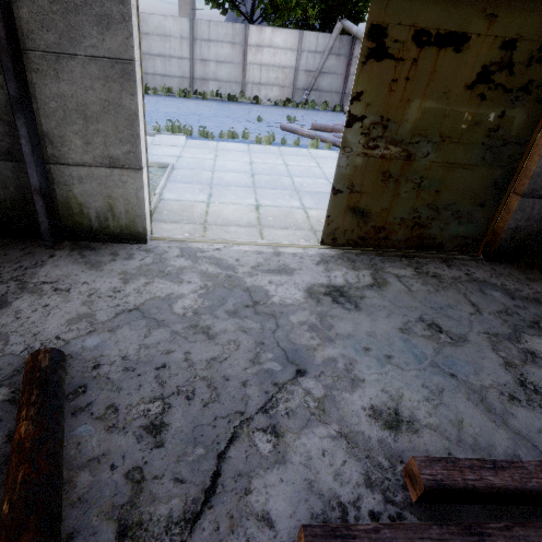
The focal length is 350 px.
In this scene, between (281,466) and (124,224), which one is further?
(124,224)

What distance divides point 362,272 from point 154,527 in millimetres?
3955

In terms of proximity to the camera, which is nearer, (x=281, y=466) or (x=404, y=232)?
(x=281, y=466)

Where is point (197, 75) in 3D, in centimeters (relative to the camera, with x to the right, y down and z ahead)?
(-412, -1088, 1840)

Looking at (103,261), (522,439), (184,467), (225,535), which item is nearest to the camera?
(225,535)

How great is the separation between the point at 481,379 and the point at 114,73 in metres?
5.34

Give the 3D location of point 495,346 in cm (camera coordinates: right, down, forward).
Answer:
(263, 87, 431)

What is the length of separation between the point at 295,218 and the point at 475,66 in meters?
3.65

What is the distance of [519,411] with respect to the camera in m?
3.59

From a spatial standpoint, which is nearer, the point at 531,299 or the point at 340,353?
the point at 340,353

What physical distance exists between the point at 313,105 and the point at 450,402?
18.7 meters

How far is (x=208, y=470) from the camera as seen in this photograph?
9.08 feet

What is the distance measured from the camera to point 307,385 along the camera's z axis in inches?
139

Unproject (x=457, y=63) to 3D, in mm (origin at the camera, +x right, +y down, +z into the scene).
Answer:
(2412, -2705, 4420)

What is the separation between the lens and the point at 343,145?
4893 mm

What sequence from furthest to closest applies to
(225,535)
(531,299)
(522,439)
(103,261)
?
(531,299)
(103,261)
(522,439)
(225,535)

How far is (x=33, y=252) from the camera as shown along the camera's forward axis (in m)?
4.75

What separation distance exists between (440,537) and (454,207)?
459cm

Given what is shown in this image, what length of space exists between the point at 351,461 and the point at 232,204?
17.1 feet

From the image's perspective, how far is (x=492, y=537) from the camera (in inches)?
96.9

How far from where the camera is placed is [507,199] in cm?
558

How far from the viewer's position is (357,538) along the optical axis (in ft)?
7.71

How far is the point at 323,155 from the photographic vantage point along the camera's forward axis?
36.2 ft
